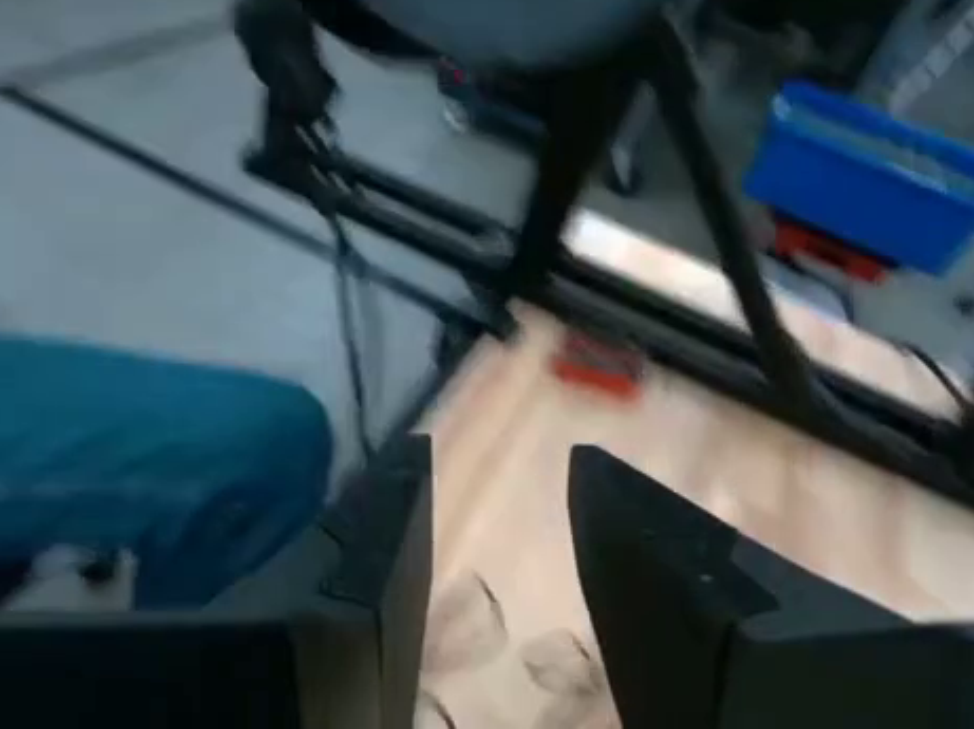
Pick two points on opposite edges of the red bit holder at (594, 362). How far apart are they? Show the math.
Real size ≈ 6.3 cm
Edge pixels: (559, 352), (642, 377)
Apparent size = √((642 − 559)² + (377 − 352)²) = 87 px
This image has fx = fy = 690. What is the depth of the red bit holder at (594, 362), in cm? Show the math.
Depth = focal length × real size / apparent size = 690 × 6.3 / 87 = 50.0 cm
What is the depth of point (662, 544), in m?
0.07
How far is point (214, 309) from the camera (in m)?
1.55
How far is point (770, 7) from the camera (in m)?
2.75
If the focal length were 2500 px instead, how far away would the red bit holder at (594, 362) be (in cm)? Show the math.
Depth = focal length × real size / apparent size = 2500 × 6.3 / 87 = 181.0 cm
